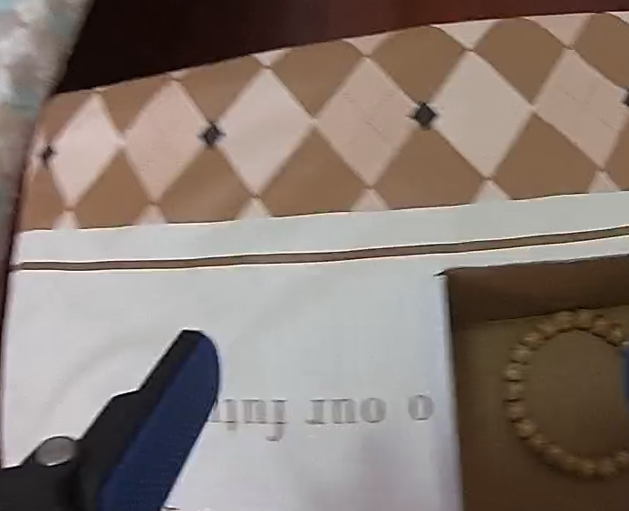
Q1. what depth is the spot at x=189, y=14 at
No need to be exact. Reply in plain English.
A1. The camera sees the spot at x=189, y=14 at a depth of 978 mm.

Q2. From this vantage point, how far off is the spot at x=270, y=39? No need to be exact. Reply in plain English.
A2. Along the camera's viewing axis, the spot at x=270, y=39 is 913 mm out.

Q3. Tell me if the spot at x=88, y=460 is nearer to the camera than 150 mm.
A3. Yep.

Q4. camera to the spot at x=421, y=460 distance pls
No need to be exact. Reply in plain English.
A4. The spot at x=421, y=460 has a depth from the camera of 232 mm.

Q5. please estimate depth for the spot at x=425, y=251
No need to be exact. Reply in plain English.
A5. The estimated depth of the spot at x=425, y=251 from the camera is 263 mm.

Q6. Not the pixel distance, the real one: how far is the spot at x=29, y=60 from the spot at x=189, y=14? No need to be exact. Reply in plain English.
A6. The spot at x=189, y=14 lies at a distance from the spot at x=29, y=60 of about 647 mm.

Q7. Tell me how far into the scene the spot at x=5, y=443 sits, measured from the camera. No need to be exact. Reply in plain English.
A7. The spot at x=5, y=443 sits 273 mm from the camera.

